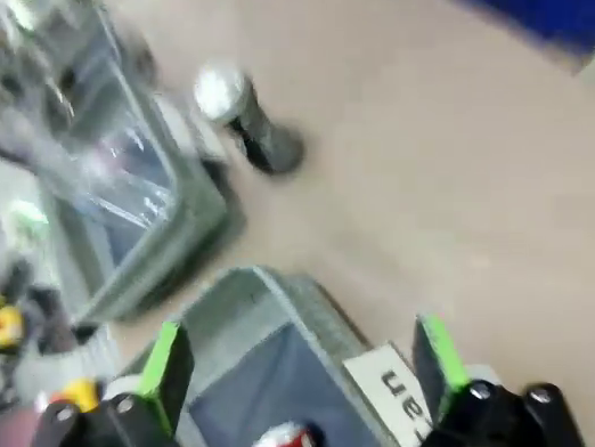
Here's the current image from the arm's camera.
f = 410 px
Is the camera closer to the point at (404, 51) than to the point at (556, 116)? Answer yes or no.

no

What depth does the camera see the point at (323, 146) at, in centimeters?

42.5cm

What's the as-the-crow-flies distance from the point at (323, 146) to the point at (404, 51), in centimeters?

13.8cm

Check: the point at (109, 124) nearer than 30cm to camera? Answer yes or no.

no

